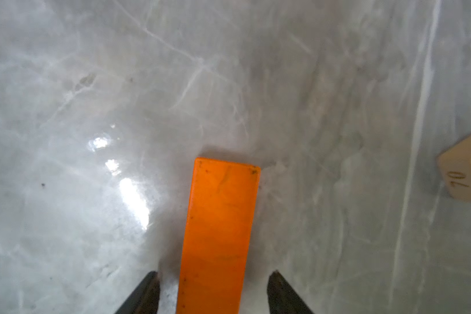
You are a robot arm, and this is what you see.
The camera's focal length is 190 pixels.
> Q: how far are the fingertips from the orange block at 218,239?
0.026 meters
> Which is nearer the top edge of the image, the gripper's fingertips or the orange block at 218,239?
the orange block at 218,239
